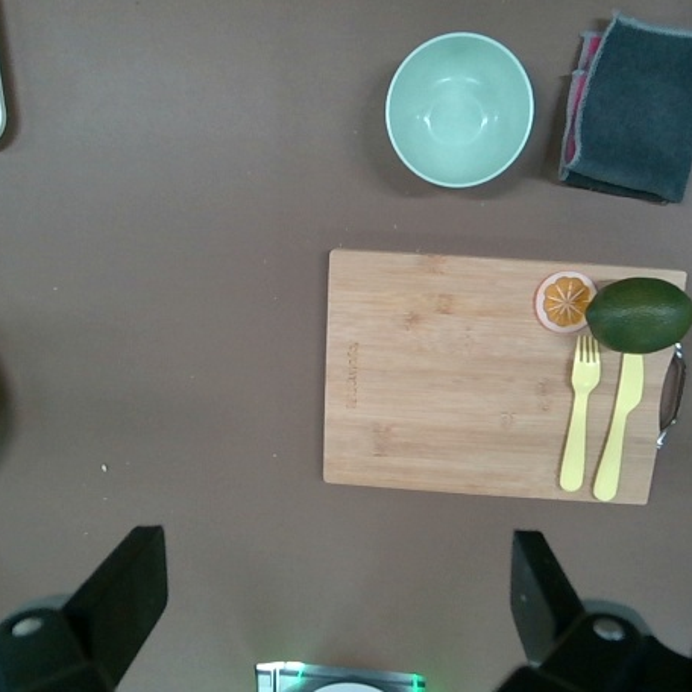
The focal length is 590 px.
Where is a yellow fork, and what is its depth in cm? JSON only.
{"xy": [586, 369], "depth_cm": 55.0}
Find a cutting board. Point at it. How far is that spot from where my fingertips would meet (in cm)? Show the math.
Where the fingertips would meet: pixel (344, 544), depth ≈ 16.4 cm
Cutting board: pixel (448, 381), depth ≈ 57.0 cm
Forward = object depth − fingertip depth = 57.0 − 16.4 = 40.6 cm
Right of the fingertips ≈ 7.4 cm
Down from the fingertips ≈ -1.0 cm
Total distance = √(forward² + right² + down²) = √(40.6² + 7.4² + (-1.0)²) = 41.3 cm
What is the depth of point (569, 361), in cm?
55.7
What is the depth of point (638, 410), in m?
0.57
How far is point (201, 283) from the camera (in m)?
0.58
